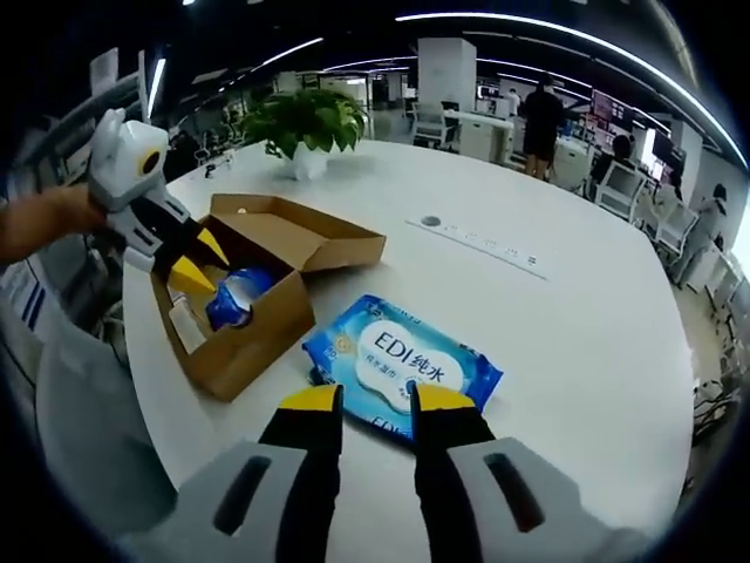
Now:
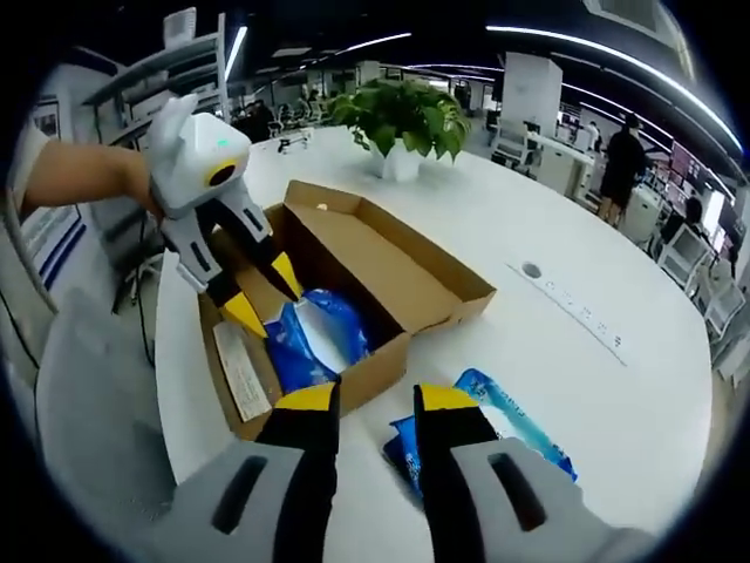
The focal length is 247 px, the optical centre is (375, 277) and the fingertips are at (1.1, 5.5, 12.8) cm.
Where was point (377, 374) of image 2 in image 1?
[284, 308]
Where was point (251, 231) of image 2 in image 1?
[175, 217]
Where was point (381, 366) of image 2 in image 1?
[283, 299]
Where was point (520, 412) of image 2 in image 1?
[416, 320]
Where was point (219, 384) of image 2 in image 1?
[174, 340]
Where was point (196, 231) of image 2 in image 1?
[135, 221]
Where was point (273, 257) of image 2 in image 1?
[198, 232]
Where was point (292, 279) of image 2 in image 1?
[216, 246]
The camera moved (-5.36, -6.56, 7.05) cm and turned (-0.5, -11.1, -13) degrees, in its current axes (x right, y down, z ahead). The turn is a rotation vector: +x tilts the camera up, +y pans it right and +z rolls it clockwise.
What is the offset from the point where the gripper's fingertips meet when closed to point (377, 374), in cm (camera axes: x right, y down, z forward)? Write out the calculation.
Same point in image 1: (284, 308)
Lens distortion: small
With the camera's turn undone = (284, 308) rotated by (0.5, 11.1, 13) degrees = (331, 289)
Parallax in y = 289 - 374 = -85 px
Pixels from centre = 289 - 277 = 12 px
Depth = (focal length * move down - pixels from centre * move ahead) / parallax = (247 * (-6.56) - 12 * 7.05) / (-85) = (-1620.32 - 84.6) / (-85) = -1704.92 / (-85) = 20.1 cm
Right of the camera: about 0.2 cm
Down from the camera: about 8.4 cm
Offset = (right, down, depth) - fingertips = (0.2, 8.4, 20.1) - (1.1, 5.5, 12.8) = (-0.9, 2.9, 7.3) cm
Between the fingers? no
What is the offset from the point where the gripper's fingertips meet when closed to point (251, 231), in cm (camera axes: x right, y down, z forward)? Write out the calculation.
Same point in image 1: (175, 217)
Lens distortion: too large to triangulate
Depth: about 20.0 cm
Right of the camera: about -11.2 cm
Down from the camera: about -4.1 cm
Offset = (right, down, depth) - fingertips = (-11.2, -4.1, 20.0) - (1.1, 5.5, 12.8) = (-12.3, -9.6, 7.2) cm
Between the fingers? no
